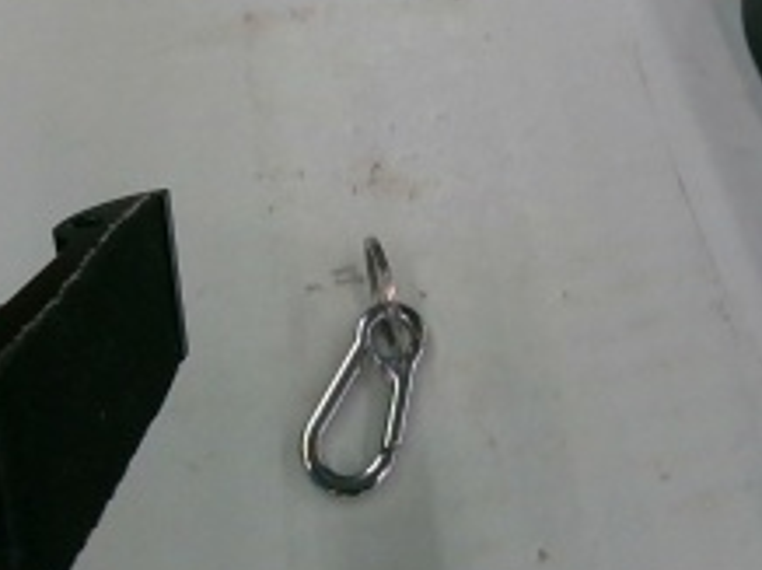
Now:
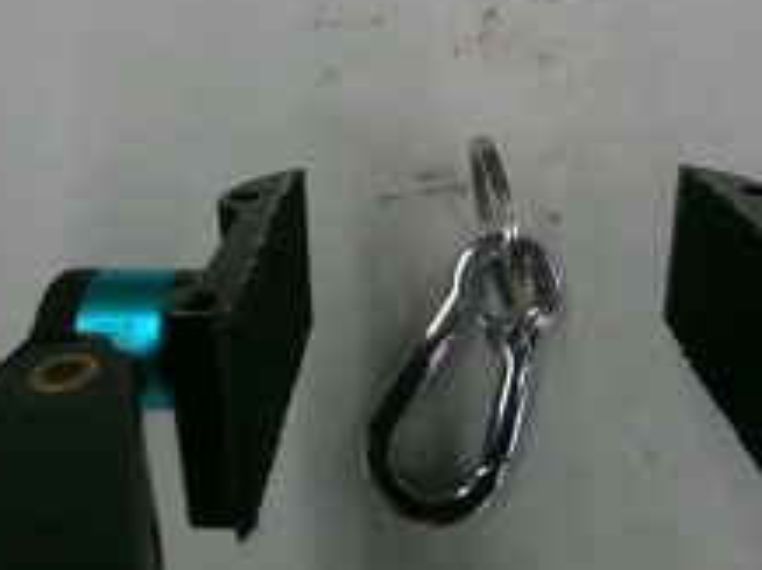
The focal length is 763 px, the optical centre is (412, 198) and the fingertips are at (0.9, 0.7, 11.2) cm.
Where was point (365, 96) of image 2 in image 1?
[294, 222]
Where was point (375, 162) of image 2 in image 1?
[302, 265]
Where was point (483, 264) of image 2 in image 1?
[375, 323]
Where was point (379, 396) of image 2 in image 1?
[313, 414]
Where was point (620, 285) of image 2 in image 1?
[470, 336]
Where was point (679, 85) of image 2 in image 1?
[500, 207]
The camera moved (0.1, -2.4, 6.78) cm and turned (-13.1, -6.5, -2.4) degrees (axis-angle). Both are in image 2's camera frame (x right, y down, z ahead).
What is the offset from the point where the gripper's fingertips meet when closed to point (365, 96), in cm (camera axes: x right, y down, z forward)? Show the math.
In image 1: (294, 222)
Lens distortion: small
With the camera's turn undone = (294, 222) rotated by (13.1, 6.5, 2.4) degrees = (383, 43)
Shift in y = 43 - 96 = -53 px
Pixels from centre = 43 - 198 = -155 px
Depth = (focal length * move down - pixels from centre * move ahead) / shift = (763 * (-2.4) - (-155) * 6.78) / (-53) = (-1831.2 - (-1050.9)) / (-53) = -780.3 / (-53) = 14.7 cm
Right of the camera = (x - centre x) * depth / focal length = (365 - 412) * 14.7 / 763 = -0.9 cm
Down from the camera = (y - centre y) * depth / focal length = (96 - 198) * 14.7 / 763 = -2.0 cm
Offset = (right, down, depth) - fingertips = (-0.9, -2.0, 14.7) - (0.9, 0.7, 11.2) = (-1.8, -2.7, 3.5) cm
If I closed now, would that point be between the fingertips? no
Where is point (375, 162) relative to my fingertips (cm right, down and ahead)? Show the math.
In image 1: (302, 265)
Lens distortion: small
With the camera's turn undone = (302, 265) rotated by (13.1, 6.5, 2.4) degrees = (390, 87)
Shift in y = 87 - 162 = -75 px
Pixels from centre = 87 - 198 = -111 px
Depth = (focal length * move down - pixels from centre * move ahead) / shift = (763 * (-2.4) - (-111) * 6.78) / (-75) = (-1831.2 - (-752.58)) / (-75) = -1078.62 / (-75) = 14.4 cm
Right of the camera = (x - centre x) * depth / focal length = (375 - 412) * 14.4 / 763 = -0.7 cm
Down from the camera = (y - centre y) * depth / focal length = (162 - 198) * 14.4 / 763 = -0.7 cm
Offset = (right, down, depth) - fingertips = (-0.7, -0.7, 14.4) - (0.9, 0.7, 11.2) = (-1.6, -1.4, 3.2) cm
If I closed now, would that point be between the fingertips? no
